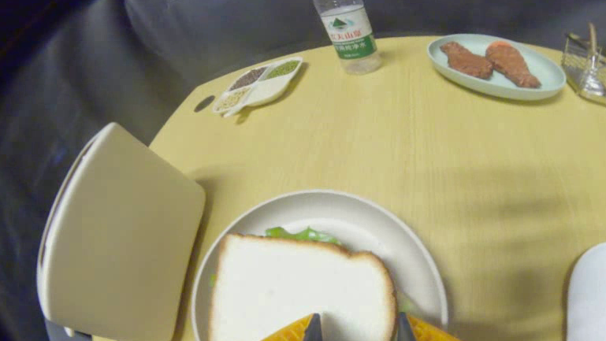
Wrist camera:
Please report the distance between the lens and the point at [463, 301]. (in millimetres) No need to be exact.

Looks like 132 millimeters.

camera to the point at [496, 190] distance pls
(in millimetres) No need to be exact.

Around 176 millimeters.

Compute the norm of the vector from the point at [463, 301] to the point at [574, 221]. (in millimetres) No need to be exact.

Close to 134 millimeters.

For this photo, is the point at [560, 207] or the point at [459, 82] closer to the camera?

The point at [560, 207] is in front.

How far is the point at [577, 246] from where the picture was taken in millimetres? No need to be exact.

Roughly 109 millimeters from the viewpoint.

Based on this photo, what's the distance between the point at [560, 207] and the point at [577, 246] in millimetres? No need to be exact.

44 millimeters or so.

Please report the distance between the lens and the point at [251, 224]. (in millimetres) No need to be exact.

Approximately 232 millimeters.

